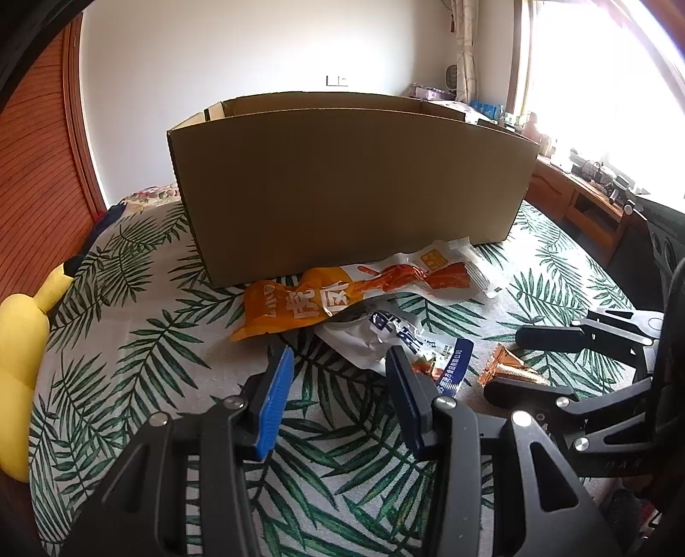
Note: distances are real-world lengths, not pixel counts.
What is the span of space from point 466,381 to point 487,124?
0.276 metres

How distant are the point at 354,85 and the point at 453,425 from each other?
214.3 cm

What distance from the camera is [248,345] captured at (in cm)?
15.4

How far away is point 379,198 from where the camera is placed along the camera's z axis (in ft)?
0.561

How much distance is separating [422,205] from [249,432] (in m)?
0.182

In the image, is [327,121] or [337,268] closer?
[327,121]

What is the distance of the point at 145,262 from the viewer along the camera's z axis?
0.679ft

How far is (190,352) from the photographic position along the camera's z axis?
146 mm

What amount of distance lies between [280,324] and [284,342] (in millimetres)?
16

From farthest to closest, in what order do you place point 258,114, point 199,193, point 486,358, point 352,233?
1. point 352,233
2. point 486,358
3. point 199,193
4. point 258,114

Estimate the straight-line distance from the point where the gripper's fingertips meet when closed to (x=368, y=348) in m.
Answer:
0.018

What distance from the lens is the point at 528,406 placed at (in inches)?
3.82

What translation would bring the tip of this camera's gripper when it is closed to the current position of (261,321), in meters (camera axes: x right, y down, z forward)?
(-0.047, -0.013, 0.020)

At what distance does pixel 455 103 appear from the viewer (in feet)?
4.661

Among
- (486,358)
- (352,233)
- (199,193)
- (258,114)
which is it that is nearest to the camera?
(258,114)

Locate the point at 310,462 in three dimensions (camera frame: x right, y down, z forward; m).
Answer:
(-0.015, 0.087, 0.107)

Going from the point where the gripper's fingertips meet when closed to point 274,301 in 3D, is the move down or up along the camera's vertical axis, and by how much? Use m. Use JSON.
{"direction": "up", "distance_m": 0.024}

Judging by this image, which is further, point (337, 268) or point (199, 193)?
point (337, 268)

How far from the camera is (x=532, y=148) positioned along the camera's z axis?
17.1 centimetres

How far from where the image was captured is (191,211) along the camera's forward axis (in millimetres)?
137

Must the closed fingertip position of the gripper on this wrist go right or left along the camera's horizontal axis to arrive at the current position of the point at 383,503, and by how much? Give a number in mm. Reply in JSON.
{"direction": "right", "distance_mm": 20}

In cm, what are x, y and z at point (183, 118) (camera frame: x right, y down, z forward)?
(-108.2, -114.0, 130.7)

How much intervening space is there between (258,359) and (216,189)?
10.3cm

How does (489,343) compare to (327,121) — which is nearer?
(327,121)

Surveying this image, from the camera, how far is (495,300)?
0.192m

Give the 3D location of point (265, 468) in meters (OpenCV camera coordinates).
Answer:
(-0.037, 0.090, 0.102)
